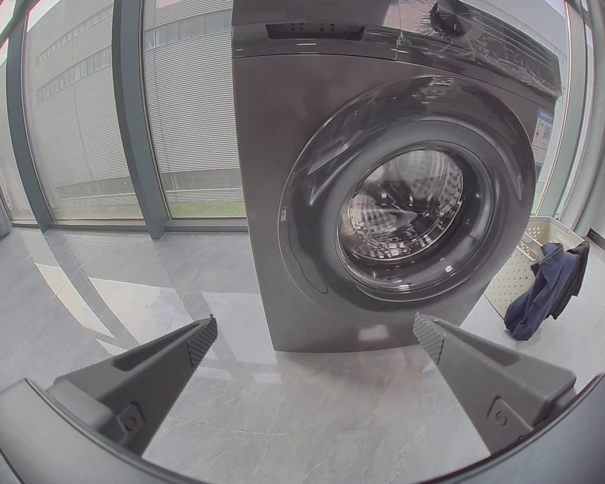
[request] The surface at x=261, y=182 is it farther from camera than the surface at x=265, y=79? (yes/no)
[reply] Yes.
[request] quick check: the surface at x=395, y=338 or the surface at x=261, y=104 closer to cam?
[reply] surface at x=261, y=104
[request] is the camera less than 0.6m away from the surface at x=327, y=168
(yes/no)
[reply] Yes.
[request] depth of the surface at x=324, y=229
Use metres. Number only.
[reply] 0.324
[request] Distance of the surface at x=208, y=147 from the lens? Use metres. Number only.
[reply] 0.964
